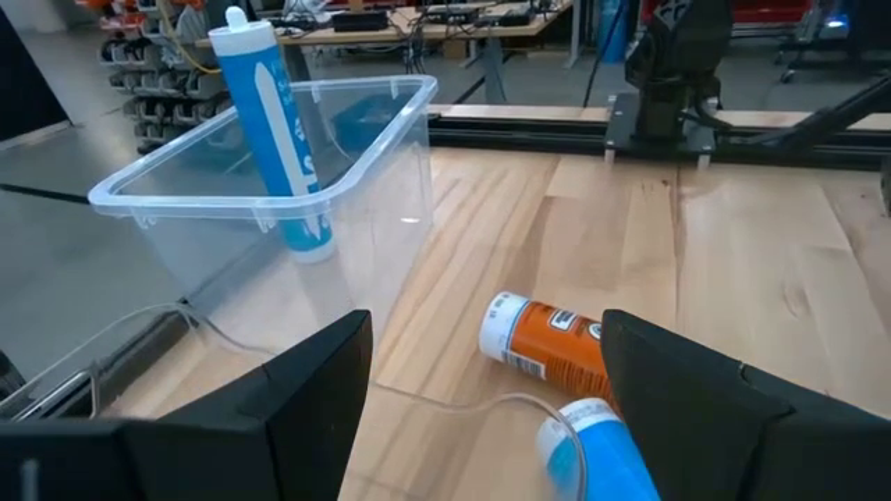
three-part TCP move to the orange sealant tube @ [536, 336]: right: 5 centimetres, down: 9 centimetres, forward: 16 centimetres
